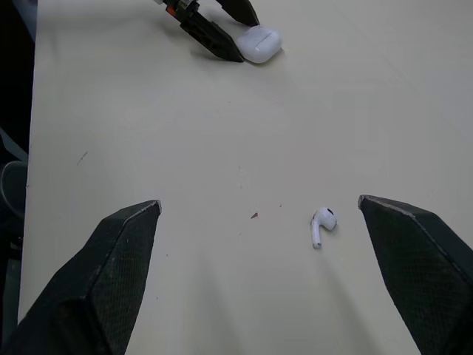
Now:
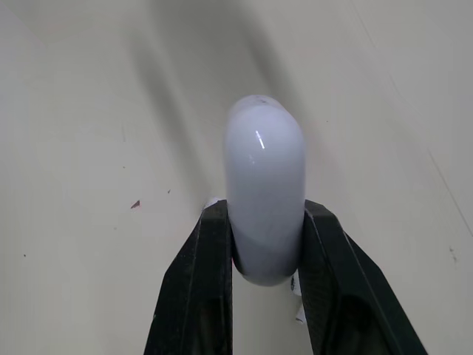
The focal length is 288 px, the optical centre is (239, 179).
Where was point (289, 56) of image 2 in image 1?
[371, 125]
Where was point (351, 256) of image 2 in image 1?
on the gripper
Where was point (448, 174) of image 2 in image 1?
out of view
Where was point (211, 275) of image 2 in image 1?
on the gripper
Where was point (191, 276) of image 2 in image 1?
on the gripper
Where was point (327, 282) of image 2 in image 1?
on the gripper
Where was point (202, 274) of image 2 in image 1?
on the gripper
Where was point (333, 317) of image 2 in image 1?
on the gripper
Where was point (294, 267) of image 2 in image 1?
on the gripper
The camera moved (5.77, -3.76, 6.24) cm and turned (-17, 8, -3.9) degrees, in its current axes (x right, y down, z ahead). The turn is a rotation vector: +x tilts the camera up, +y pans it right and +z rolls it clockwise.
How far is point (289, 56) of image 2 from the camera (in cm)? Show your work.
In image 1: (371, 125)
Lens distortion: small
With the camera's turn undone = (371, 125) rotated by (17, -8, 3.9) degrees = (342, 43)
Parallax in x = 342 - 289 = 53 px
Pixels from centre = 342 - 239 = 103 px
Depth = (focal length * move right - pixels from centre * move ahead) / parallax = (288 * 5.77 - 103 * 6.24) / 53 = (1661.76 - 642.72) / 53 = 1019.04 / 53 = 19.2 cm
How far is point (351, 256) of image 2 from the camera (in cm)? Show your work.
In image 1: it moves with the camera, so can't triangulate
Estimated depth: about 6.4 cm
